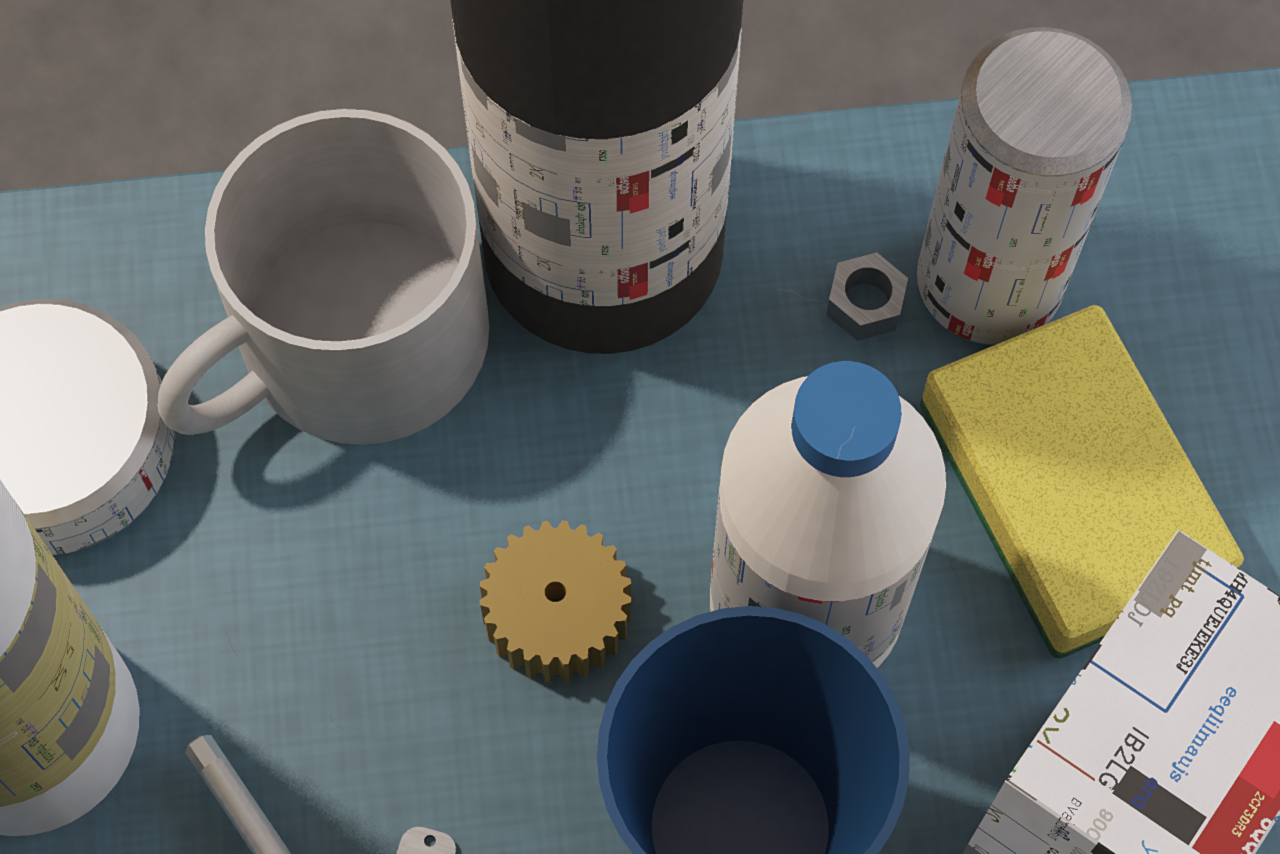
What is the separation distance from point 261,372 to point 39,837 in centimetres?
17.0

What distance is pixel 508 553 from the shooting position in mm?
798

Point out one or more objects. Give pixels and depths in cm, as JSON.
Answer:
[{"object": "nut", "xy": [876, 277], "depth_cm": 85.3}, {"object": "mug", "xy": [337, 271], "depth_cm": 85.6}]

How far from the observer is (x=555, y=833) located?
0.782 metres

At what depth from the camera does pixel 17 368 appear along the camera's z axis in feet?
2.649

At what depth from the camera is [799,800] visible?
2.567 feet

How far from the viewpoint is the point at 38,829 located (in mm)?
777

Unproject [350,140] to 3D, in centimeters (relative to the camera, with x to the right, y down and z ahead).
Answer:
(-9.9, -9.8, 80.8)

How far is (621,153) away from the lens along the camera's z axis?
0.715 m

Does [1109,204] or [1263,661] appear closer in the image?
[1263,661]

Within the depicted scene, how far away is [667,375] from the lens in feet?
2.774

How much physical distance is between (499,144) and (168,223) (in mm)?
187

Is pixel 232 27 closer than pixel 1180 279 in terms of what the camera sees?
No

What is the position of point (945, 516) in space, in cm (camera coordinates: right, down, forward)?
(10.6, 3.1, 82.5)

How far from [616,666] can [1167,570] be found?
0.734 ft

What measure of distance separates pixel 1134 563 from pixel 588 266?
0.679ft

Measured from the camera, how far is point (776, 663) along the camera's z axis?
736 mm

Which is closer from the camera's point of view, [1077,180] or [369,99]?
[1077,180]
